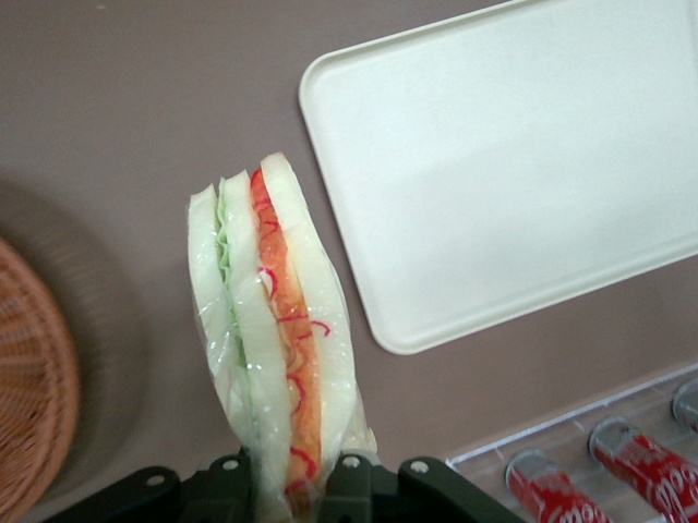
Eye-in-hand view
Compute the depth of the sandwich at x=274, y=328 in camera coordinates. [m] Leave out the unit.
0.134

Tell me the distance from the viewpoint to the point at x=244, y=284. [m] Leave out the unit.
0.141

How far is the point at x=642, y=73 from me, looking through this camera, in m? Leave out the unit.
0.383

